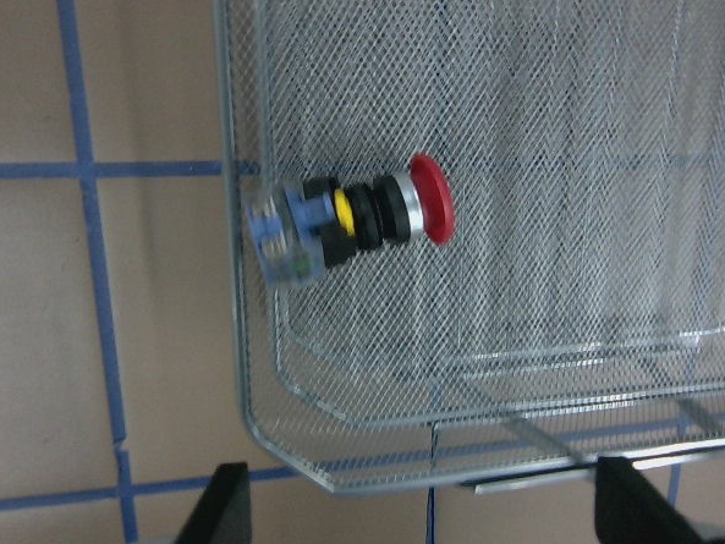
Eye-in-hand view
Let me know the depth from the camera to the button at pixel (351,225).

about 338mm

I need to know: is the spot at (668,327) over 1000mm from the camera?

no

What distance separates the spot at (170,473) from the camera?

about 433mm

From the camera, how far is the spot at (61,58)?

about 350mm

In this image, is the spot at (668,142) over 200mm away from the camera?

yes

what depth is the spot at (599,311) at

about 416mm

